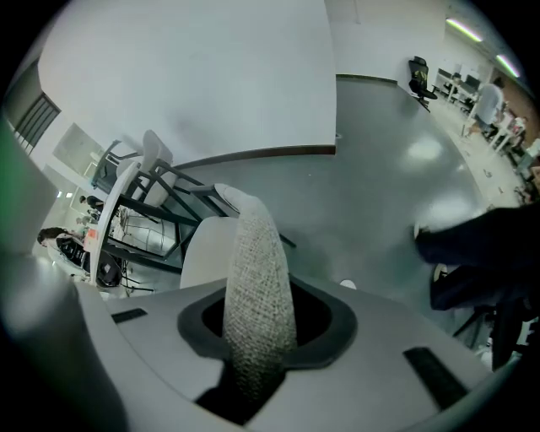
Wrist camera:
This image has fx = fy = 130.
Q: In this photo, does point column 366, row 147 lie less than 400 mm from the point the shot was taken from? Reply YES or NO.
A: NO
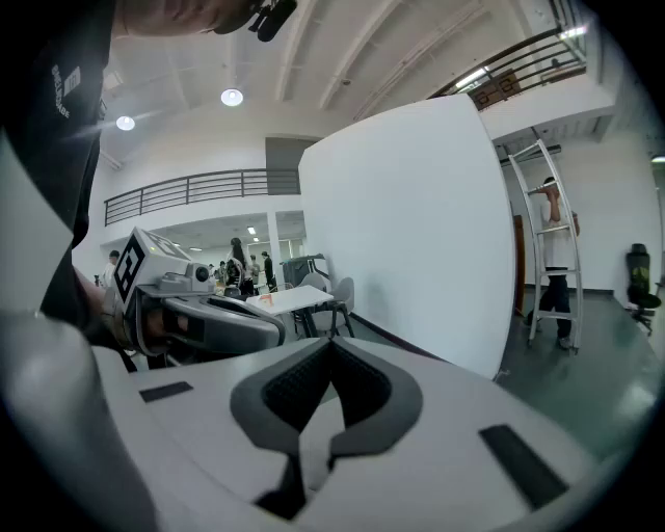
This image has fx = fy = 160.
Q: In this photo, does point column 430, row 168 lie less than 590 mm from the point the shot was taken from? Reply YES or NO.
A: NO
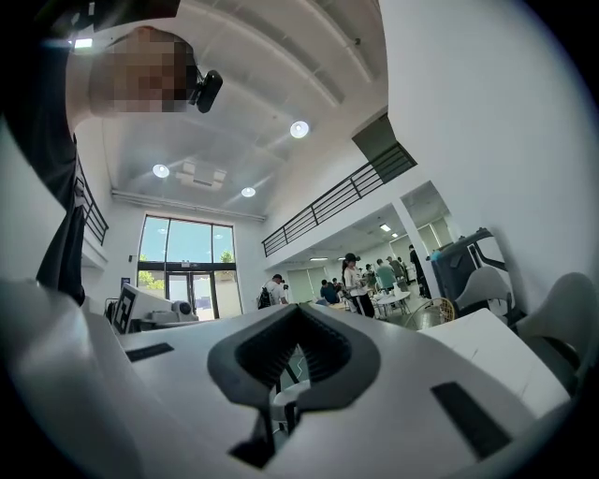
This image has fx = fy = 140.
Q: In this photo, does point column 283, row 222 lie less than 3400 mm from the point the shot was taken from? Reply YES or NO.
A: NO
